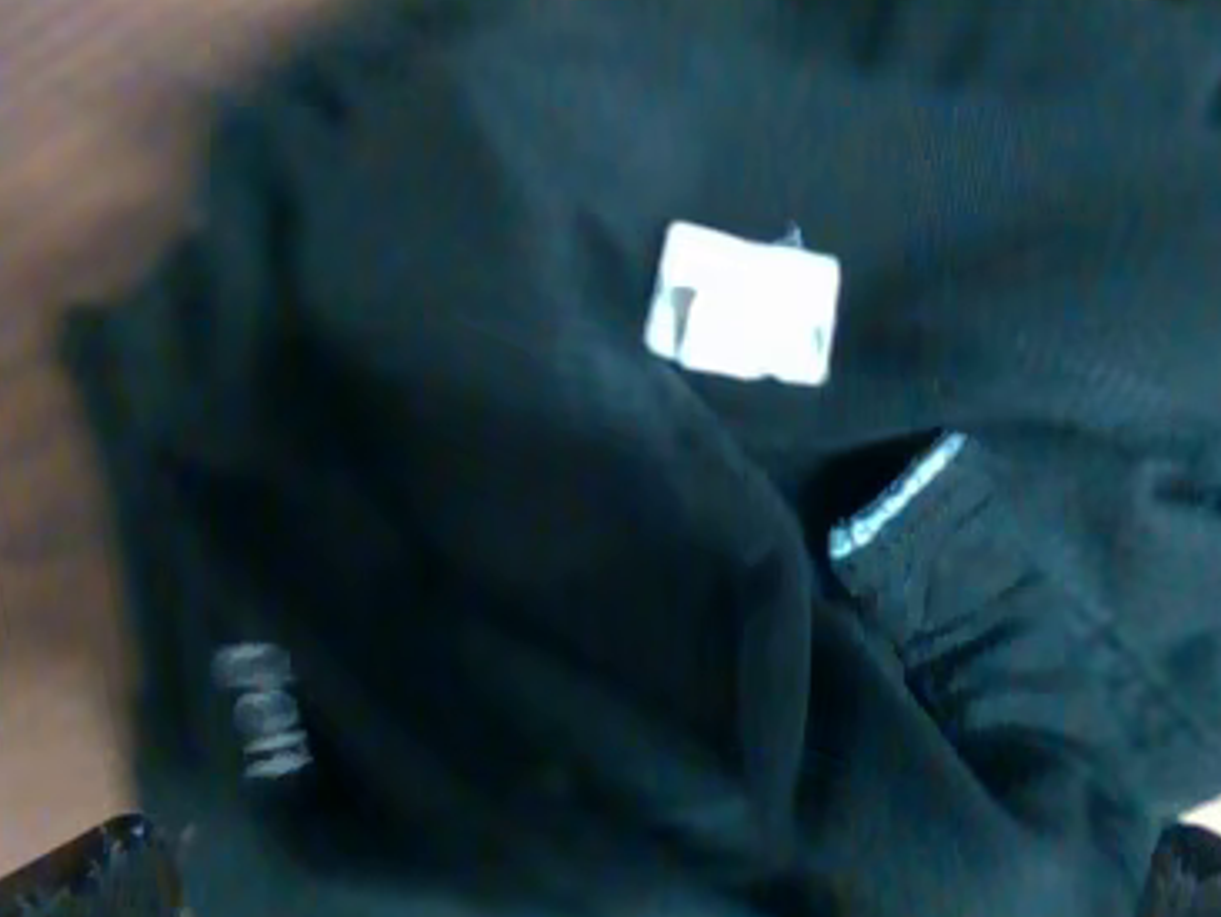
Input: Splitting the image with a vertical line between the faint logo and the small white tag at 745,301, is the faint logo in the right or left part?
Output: Left.
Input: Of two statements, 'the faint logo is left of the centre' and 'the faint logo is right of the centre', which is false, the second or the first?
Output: The second.
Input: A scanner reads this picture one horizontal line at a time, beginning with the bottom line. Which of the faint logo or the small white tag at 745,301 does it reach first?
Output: The faint logo.
